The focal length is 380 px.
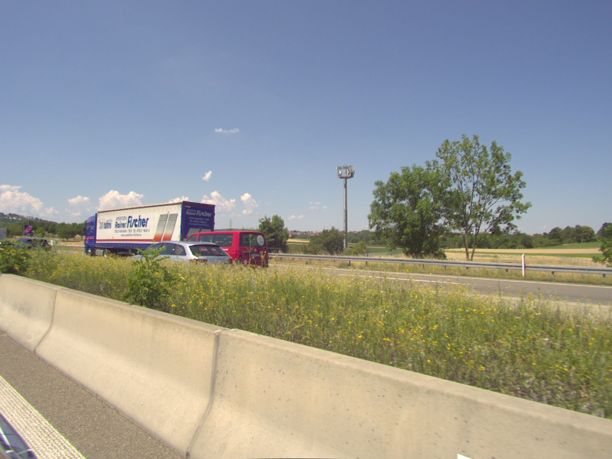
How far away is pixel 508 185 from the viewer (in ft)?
77.3

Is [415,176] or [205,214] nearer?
[205,214]

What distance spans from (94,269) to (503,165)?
22789 mm

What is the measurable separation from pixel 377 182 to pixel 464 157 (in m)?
6.10

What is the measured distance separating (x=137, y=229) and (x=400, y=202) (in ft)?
64.9

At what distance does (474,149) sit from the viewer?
24038 millimetres

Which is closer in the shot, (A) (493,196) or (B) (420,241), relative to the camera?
(A) (493,196)

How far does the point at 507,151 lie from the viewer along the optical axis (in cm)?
2287

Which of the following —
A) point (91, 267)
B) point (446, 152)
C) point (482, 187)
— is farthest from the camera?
point (482, 187)

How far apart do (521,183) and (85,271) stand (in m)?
24.0

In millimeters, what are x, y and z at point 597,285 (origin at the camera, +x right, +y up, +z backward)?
(12088, -2267, -16192)

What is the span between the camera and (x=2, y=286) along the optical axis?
22.1 feet

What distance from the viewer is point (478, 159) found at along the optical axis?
24.3 m

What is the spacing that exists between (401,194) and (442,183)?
2.90 m

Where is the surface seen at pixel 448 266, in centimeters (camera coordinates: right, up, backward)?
(828, -208, -2237)

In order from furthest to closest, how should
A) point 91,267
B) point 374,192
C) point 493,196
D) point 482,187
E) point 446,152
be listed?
point 374,192, point 482,187, point 446,152, point 493,196, point 91,267

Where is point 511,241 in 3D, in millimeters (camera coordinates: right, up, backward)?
(12265, -676, -23187)

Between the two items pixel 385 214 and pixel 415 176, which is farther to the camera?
pixel 385 214

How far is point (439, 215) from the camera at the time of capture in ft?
88.1

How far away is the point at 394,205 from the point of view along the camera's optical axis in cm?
2654

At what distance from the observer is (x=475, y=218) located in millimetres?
23708

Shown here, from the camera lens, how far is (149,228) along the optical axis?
2712 centimetres

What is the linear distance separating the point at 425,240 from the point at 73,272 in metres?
22.7
